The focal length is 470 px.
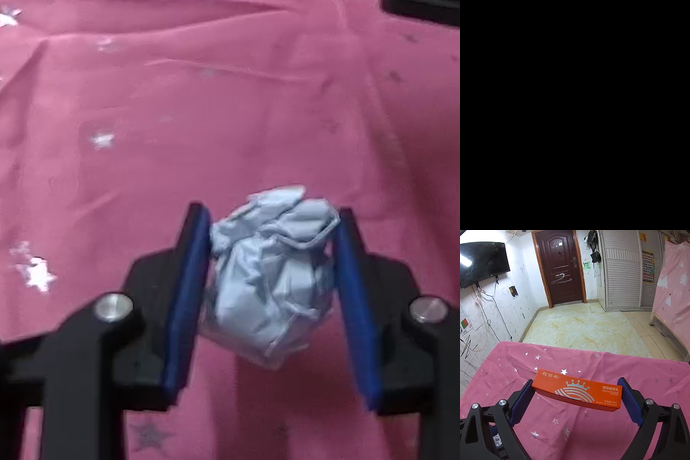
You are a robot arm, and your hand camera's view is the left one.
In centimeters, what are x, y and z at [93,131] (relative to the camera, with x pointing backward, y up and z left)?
(-16.6, 3.5, 5.1)

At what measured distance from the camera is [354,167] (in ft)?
0.579

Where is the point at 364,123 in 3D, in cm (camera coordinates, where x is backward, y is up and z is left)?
(-18.6, 4.3, -5.6)

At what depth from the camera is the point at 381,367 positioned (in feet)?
0.244

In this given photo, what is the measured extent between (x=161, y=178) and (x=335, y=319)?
0.076 m

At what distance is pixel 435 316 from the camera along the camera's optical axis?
7.8cm

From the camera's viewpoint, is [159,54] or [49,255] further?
[159,54]

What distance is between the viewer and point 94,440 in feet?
0.191

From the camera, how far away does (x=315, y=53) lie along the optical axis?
0.198 m

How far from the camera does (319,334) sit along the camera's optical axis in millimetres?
148

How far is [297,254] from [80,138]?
97 mm

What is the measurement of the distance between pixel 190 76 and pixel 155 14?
40 mm

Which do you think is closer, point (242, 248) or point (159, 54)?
point (242, 248)

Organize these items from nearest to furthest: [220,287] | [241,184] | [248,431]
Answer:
[220,287] < [248,431] < [241,184]

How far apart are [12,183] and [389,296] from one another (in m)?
0.129

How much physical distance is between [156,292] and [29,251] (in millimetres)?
75

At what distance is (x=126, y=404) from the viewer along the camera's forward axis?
7.8 cm

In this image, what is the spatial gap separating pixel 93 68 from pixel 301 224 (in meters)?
0.116

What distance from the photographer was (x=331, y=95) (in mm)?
190

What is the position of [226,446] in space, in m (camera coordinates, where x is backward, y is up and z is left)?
(-0.131, -0.066, 0.002)

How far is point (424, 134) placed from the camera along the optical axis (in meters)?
0.190

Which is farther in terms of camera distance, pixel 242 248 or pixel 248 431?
pixel 248 431

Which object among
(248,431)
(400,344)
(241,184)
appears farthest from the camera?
(241,184)
